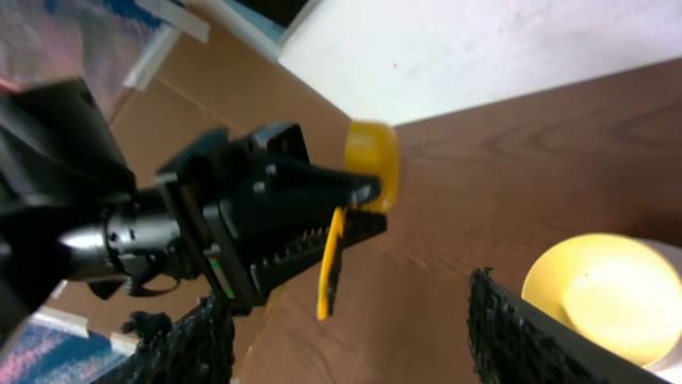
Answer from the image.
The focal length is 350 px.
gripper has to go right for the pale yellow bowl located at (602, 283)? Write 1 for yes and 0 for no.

1

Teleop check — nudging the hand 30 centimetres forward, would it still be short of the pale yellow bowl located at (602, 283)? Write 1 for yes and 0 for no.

0

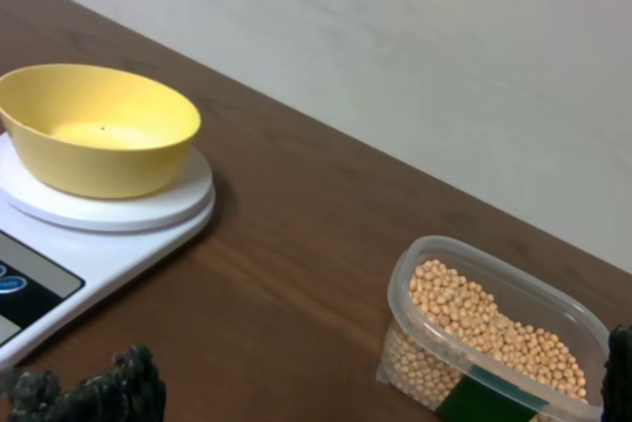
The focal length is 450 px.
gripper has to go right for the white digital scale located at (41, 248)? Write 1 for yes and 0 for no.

0

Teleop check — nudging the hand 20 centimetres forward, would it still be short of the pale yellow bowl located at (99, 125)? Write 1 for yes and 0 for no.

1

